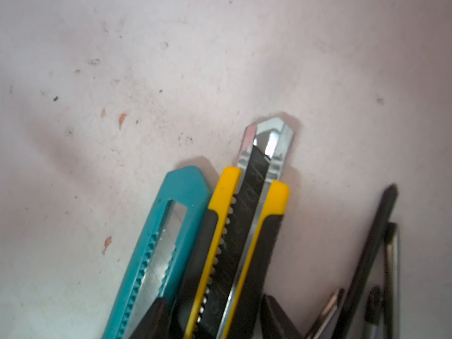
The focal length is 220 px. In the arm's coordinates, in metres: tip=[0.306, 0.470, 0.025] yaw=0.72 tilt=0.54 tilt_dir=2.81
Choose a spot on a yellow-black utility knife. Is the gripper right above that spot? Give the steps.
Yellow-black utility knife: pixel (276, 197)
Spot straight below the gripper: (208, 308)
Error right in the picture ≈ 0.028 m
Error up in the picture ≈ 0.046 m
Picture right, in the arm's axes = (cos(yaw), sin(yaw)) = (cos(0.72), sin(0.72)) = (0.752, 0.659)
Picture up, in the arm's axes = (-sin(yaw), cos(yaw)) = (-0.659, 0.752)
Move = error right · picture right + error up · picture up = 0.028 · (0.752, 0.659) + 0.046 · (-0.659, 0.752) = (-0.009, 0.053) m
New position = tip + move = (0.306, 0.470) + (-0.009, 0.053) = (0.297, 0.523) m
Length of the move = √((-0.009)² + 0.053²) = 0.054 m
Lined up (within 0.02 m)? 0.054 ≥ 0.02, so no
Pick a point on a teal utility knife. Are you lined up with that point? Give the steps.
Teal utility knife: pixel (181, 184)
Spot straight below the gripper: (208, 308)
Error right in the picture ≈ -0.014 m
Error up in the picture ≈ 0.051 m
Picture right, in the arm's axes = (cos(yaw), sin(yaw)) = (cos(0.72), sin(0.72)) = (0.752, 0.659)
Picture up, in the arm's axes = (-sin(yaw), cos(yaw)) = (-0.659, 0.752)
Move = error right · picture right + error up · picture up = -0.014 · (0.752, 0.659) + 0.051 · (-0.659, 0.752) = (-0.044, 0.029) m
New position = tip + move = (0.306, 0.470) + (-0.044, 0.029) = (0.262, 0.499) m
Length of the move = √((-0.044)² + 0.029²) = 0.053 m
Lined up (within 0.02 m)? 0.053 ≥ 0.02, so no
